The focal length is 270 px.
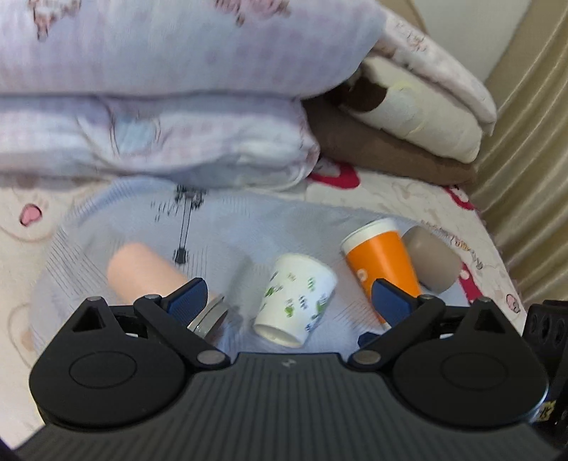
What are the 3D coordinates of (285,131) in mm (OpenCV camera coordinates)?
(-1, -121, 348)

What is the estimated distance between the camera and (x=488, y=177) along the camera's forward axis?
38.31 inches

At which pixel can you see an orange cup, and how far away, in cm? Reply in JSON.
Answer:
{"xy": [380, 255], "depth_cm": 31.5}

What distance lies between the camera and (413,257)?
0.370 m

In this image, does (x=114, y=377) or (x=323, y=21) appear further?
(x=323, y=21)

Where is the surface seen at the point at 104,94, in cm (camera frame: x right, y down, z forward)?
(-22.9, -15.8, 24.6)

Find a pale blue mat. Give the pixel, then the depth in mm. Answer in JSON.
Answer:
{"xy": [227, 241], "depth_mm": 313}

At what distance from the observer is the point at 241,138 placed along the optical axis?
0.324 m

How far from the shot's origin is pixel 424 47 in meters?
0.407

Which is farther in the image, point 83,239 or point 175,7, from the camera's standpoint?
point 83,239

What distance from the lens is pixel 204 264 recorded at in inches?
11.15

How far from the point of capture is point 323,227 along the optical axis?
39.4 centimetres

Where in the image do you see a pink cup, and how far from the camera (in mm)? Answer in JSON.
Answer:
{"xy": [142, 273], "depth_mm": 197}

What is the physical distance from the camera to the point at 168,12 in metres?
0.176

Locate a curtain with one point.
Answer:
(533, 142)

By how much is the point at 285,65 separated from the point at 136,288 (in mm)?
278

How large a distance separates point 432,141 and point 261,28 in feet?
1.679

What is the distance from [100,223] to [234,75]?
233 mm

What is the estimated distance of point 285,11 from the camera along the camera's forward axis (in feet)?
0.688

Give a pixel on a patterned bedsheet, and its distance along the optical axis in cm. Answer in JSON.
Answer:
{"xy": [408, 192], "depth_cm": 61.9}

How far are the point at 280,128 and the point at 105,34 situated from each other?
254 mm

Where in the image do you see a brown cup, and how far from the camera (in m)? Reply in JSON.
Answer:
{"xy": [431, 262], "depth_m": 0.361}
